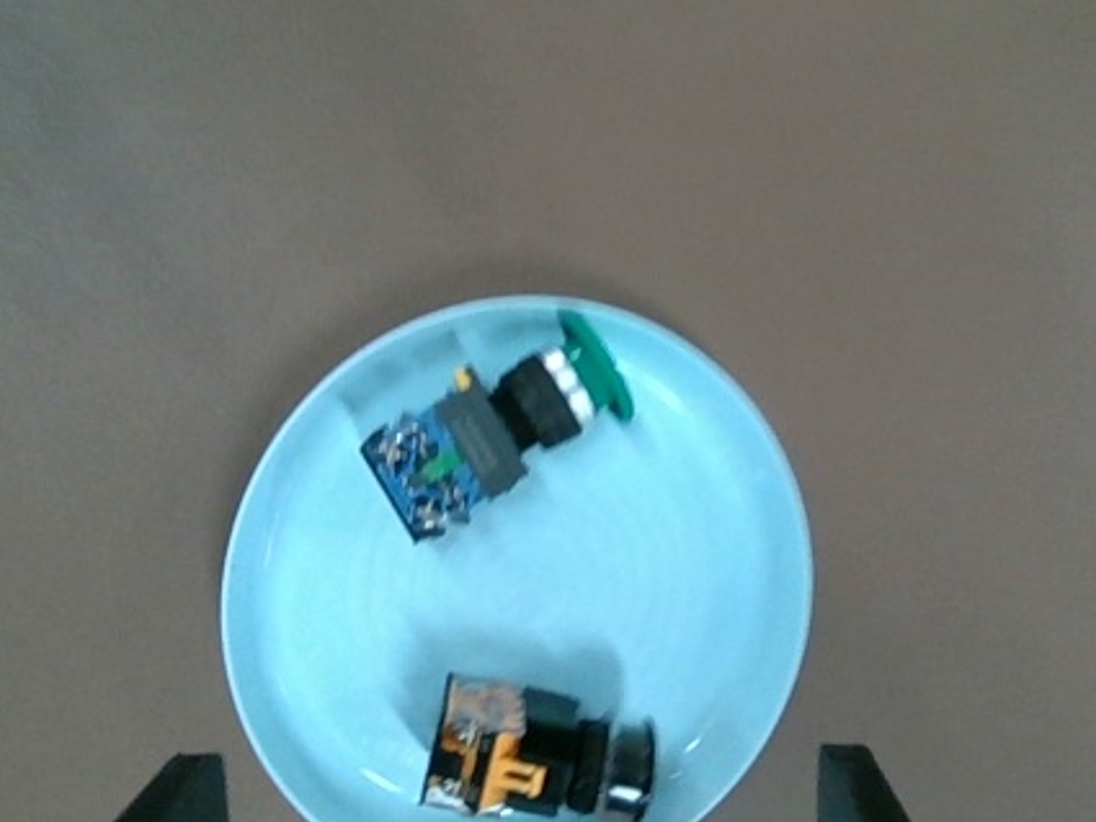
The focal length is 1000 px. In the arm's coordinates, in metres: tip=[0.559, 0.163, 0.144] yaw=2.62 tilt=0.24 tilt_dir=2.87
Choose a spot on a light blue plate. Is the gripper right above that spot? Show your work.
Light blue plate: at (638, 581)
Going straight down, the gripper lands at: (445, 576)
Error right in the picture ≈ 0.064 m
Error up in the picture ≈ -0.006 m
Picture right, in the arm's axes = (cos(yaw), sin(yaw)) = (cos(2.62), sin(2.62)) = (-0.867, 0.498)
Picture up, in the arm's axes = (-sin(yaw), cos(yaw)) = (-0.498, -0.867)
Move = error right × picture right + error up × picture up = 0.064 × (-0.867, 0.498) + (-0.006) × (-0.498, -0.867) = (-0.053, 0.037) m
Goal = tip + move = (0.559, 0.163) + (-0.053, 0.037) = (0.506, 0.200) m
Length of the move = √((-0.053)² + 0.037²) = 0.065 m
Lined up (within 0.02 m)? 0.065 ≥ 0.02, so no
